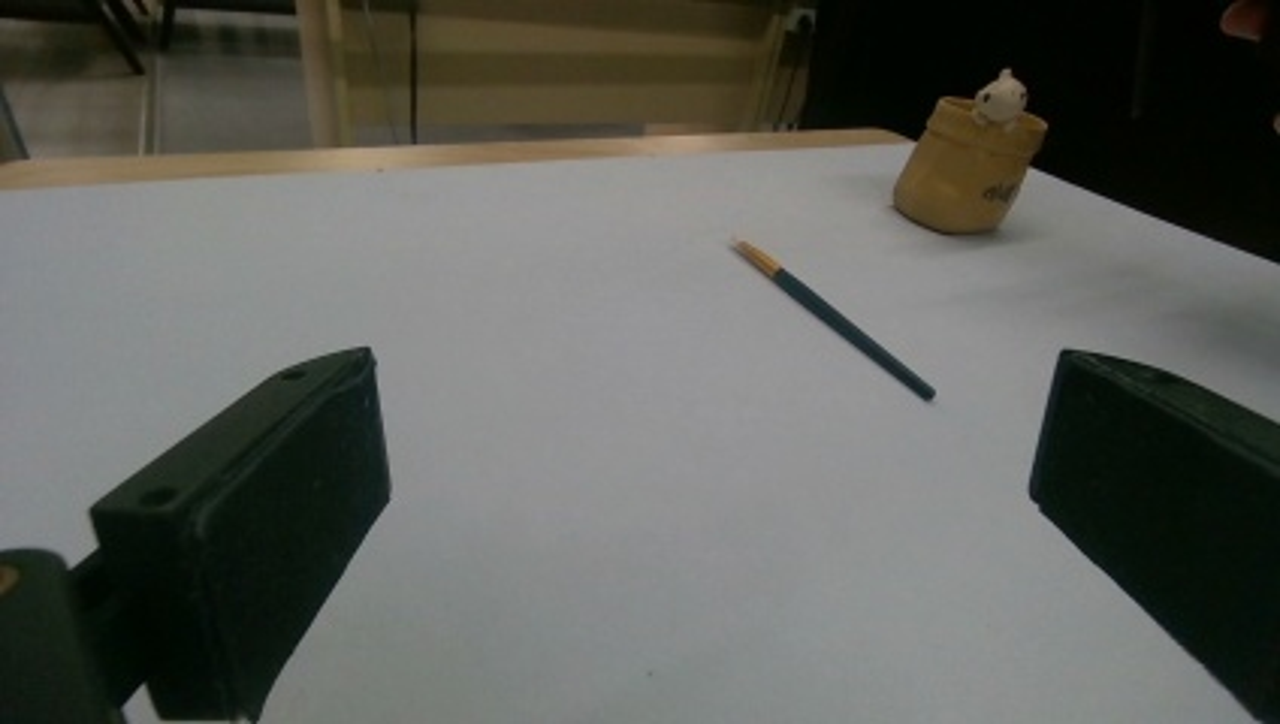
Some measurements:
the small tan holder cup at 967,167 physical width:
7 centimetres
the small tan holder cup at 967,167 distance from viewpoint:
43 centimetres
